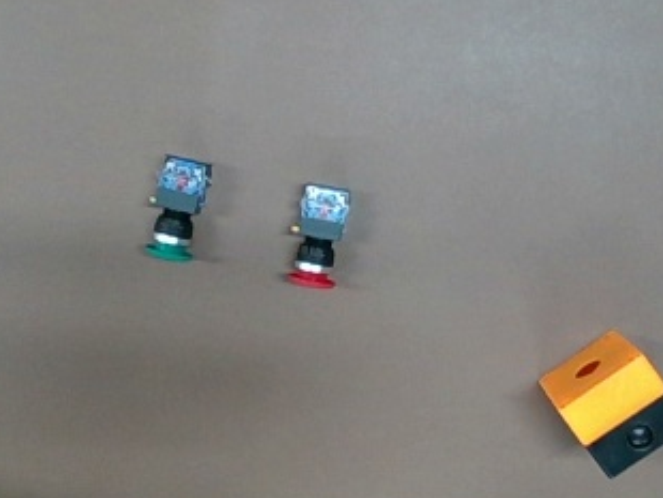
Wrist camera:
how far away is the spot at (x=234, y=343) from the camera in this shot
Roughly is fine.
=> Approximately 67 cm
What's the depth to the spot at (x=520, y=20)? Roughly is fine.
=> Approximately 62 cm
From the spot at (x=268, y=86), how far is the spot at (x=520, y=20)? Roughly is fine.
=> Approximately 20 cm
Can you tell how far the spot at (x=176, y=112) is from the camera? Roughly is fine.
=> Approximately 64 cm
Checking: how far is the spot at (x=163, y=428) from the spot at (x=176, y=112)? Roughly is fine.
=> Approximately 26 cm
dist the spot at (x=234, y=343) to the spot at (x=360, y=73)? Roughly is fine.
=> Approximately 23 cm
